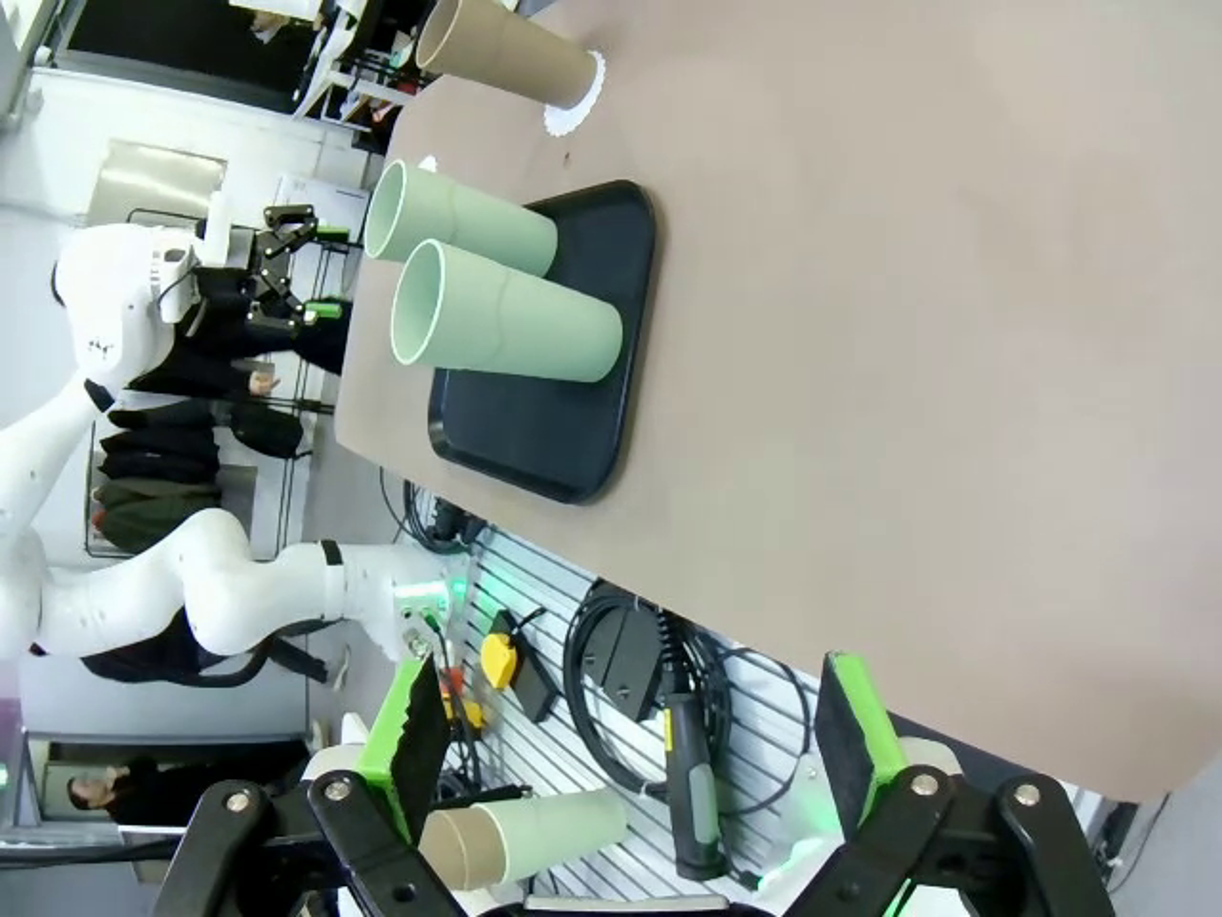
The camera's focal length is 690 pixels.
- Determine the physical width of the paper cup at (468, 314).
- ~73 mm.
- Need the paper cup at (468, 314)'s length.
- ~172 mm.
